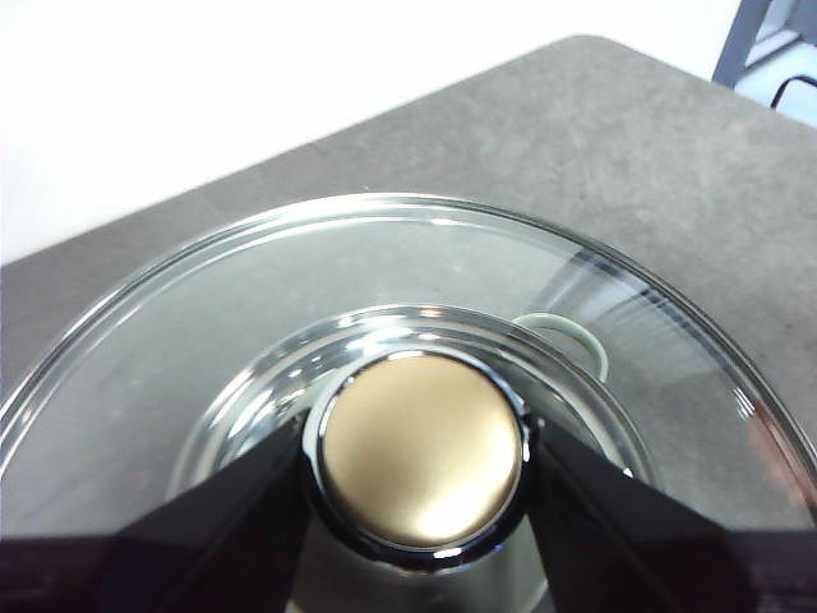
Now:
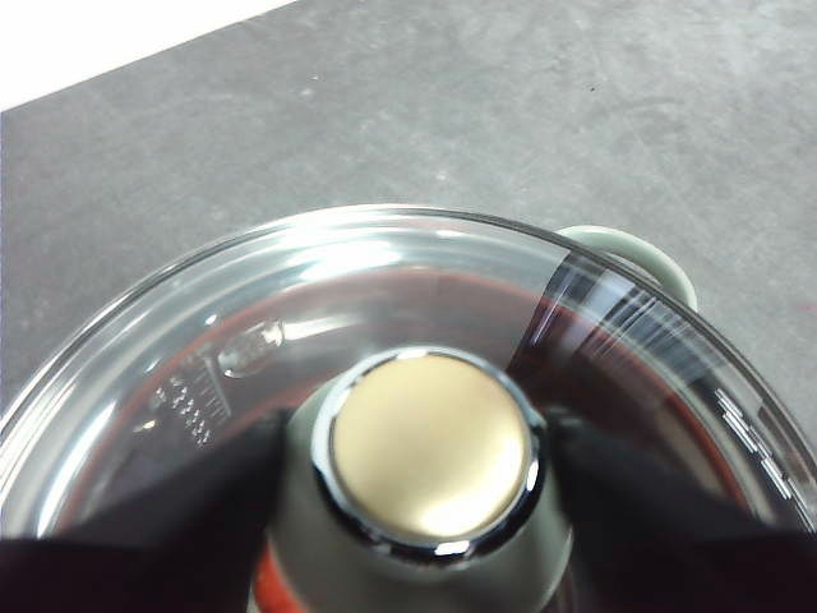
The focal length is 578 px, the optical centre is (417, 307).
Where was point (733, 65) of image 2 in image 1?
[701, 177]
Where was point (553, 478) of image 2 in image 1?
moved
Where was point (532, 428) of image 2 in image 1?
moved
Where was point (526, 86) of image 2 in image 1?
[530, 195]
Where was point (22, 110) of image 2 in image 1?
[149, 212]
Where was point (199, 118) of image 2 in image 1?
hidden
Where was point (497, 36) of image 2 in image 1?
[509, 153]
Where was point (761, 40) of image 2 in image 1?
[728, 154]
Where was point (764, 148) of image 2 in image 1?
[718, 247]
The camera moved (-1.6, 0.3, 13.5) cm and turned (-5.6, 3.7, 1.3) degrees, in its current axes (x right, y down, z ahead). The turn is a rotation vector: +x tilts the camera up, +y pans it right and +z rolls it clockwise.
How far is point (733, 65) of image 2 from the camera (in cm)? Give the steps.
Same point in image 1: (701, 177)
Lens distortion: small
With the camera's turn undone = (701, 177) rotated by (5.6, -3.7, -1.3) degrees = (659, 115)
Shift in x = 659 - 733 = -74 px
Pixels from centre = 659 - 417 = 242 px
Depth = (focal length · move right - pixels from centre · move ahead) / shift = (578 · (-1.6) - 242 · 13.5) / (-74) = (-924.8 - 3267) / (-74) = -4191.8 / (-74) = 56.6 cm
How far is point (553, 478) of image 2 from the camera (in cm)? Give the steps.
Same point in image 1: it moved, so can't triangulate
Depth by eye ≈ 12.3 cm
